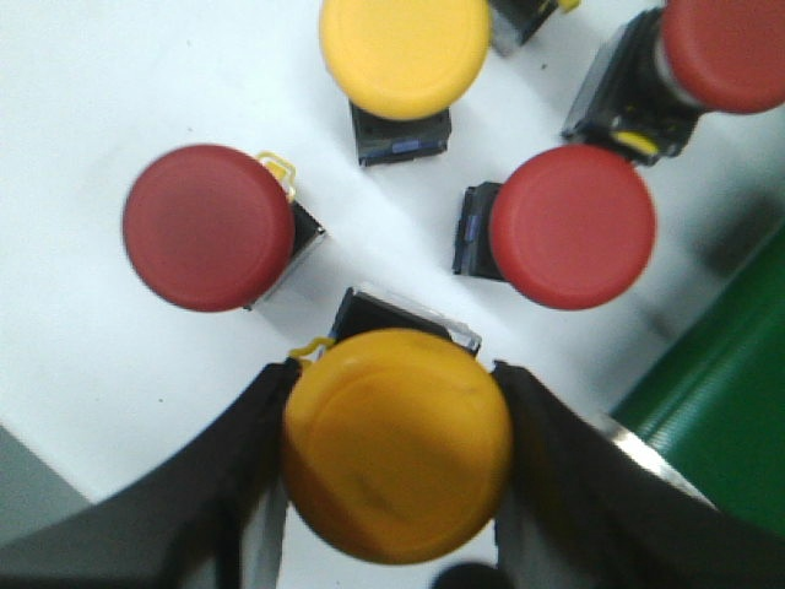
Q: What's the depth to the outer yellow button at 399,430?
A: 9.9cm
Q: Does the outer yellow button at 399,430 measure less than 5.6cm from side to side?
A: Yes
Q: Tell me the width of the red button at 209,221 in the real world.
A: 3.8cm
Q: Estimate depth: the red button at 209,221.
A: 13.5cm
